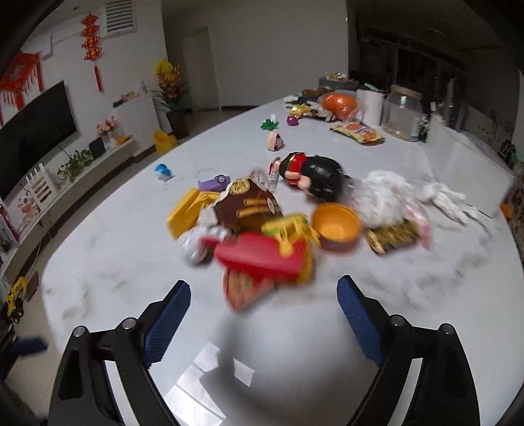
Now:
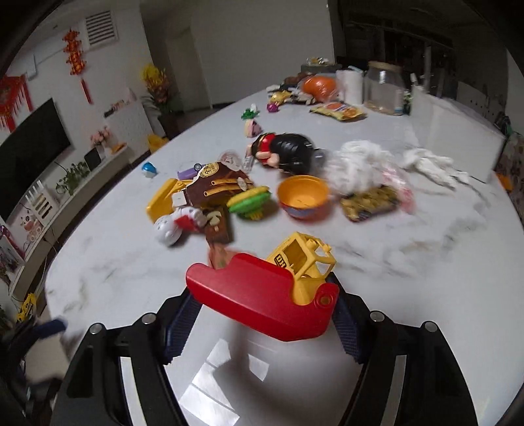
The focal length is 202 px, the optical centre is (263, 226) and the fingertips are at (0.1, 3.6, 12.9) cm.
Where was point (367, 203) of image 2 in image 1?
[391, 236]
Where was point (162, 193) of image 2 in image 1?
[184, 205]
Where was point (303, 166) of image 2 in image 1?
[334, 194]
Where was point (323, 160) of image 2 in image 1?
[354, 190]
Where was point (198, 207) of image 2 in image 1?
[229, 227]
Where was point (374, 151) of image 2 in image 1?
[398, 183]
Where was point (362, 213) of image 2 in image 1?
[387, 246]
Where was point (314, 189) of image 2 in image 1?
[345, 220]
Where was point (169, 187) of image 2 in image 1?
[191, 198]
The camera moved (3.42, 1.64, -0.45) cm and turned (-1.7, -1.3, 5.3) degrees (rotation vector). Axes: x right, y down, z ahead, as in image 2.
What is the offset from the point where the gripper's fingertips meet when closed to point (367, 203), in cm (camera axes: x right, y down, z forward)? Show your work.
Same point in image 1: (391, 236)
Lens distortion: too large to triangulate
Depth ≈ 17.8 cm
Right of the camera ≈ 10.2 cm
Down from the camera ≈ -2.3 cm
Offset = (right, down, depth) - fingertips = (10.2, -2.3, 17.8) - (0.1, 3.6, 12.9) = (10.1, -5.9, 4.9) cm
Between the fingers? no
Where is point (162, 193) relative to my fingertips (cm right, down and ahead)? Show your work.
Same point in image 1: (184, 205)
Lens distortion: too large to triangulate
Depth ≈ 21.5 cm
Right of the camera ≈ -11.9 cm
Down from the camera ≈ -3.9 cm
Offset = (right, down, depth) - fingertips = (-11.9, -3.9, 21.5) - (0.1, 3.6, 12.9) = (-12.0, -7.5, 8.6) cm
Between the fingers? no
